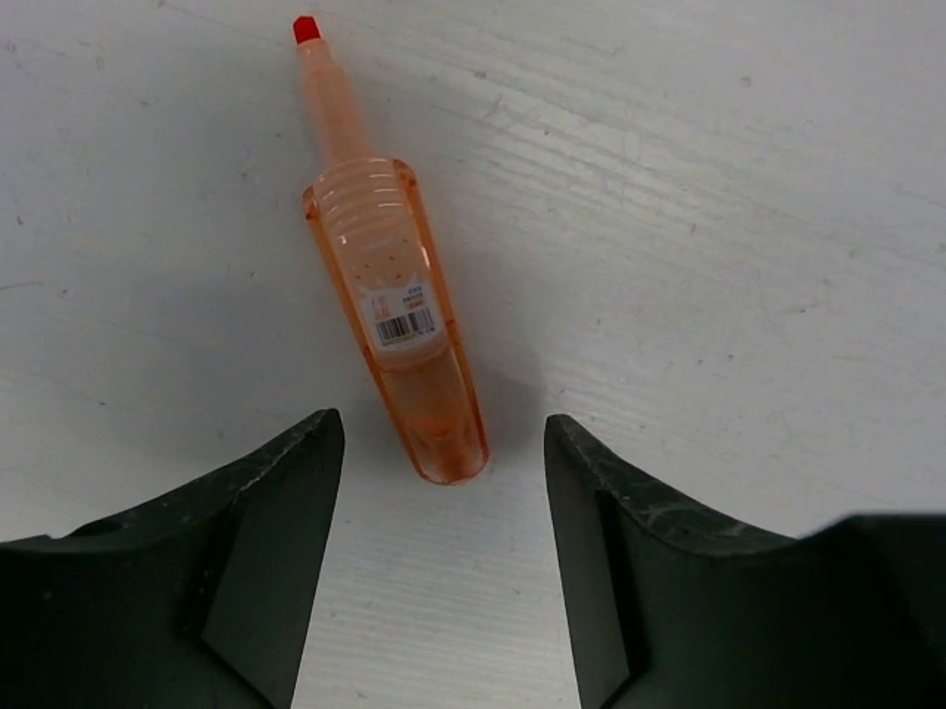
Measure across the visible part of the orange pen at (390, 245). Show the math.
True span ≈ 2.6 cm
Endpoints: (326, 264), (430, 235)
Span in pixels = √((430 - 326)² + (264 - 235)²) = 108 px
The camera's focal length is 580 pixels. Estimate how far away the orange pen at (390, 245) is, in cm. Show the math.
Distance = focal length · true span / span in pixels = 580 · 2.6 / 108 = 14.0 cm
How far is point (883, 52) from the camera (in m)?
0.137
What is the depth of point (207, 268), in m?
0.143
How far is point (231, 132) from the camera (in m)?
0.133
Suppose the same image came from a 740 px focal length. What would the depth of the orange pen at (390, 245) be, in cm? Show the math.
Distance = focal length · true span / span in pixels = 740 · 2.6 / 108 = 17.8 cm
